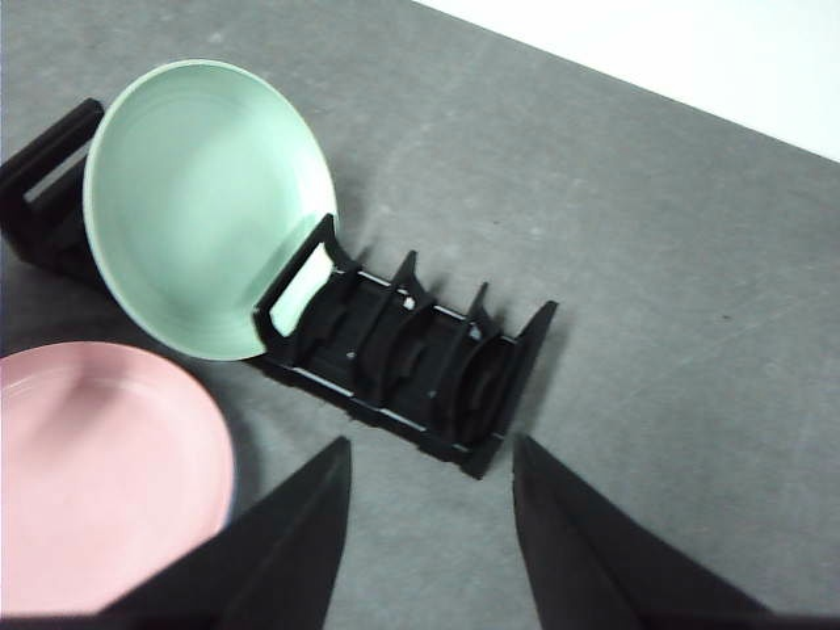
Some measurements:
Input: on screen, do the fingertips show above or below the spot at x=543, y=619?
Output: The fingertips appear above the spot at x=543, y=619 in the shot.
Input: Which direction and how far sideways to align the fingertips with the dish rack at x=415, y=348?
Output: 1.2 centimeters left to line up with the dish rack at x=415, y=348.
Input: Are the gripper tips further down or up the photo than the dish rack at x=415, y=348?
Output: In the photo, the gripper tips appear further down.
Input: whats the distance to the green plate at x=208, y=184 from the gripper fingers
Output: Something like 35.1 centimeters.
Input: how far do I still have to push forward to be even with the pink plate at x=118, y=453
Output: 23.4 centimeters more.
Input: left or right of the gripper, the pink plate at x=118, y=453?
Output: Left!
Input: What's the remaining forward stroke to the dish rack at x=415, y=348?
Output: Still 31.8 centimeters.
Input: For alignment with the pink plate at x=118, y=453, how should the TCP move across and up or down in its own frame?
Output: The alignment correction needed for the pink plate at x=118, y=453 in the gripper's frame is 20.9 centimeters left and 16.0 centimeters down.
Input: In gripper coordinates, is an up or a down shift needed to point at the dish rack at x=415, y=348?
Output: In the end effector's frame, pointing straight at the dish rack at x=415, y=348 requires the gripper to move down.
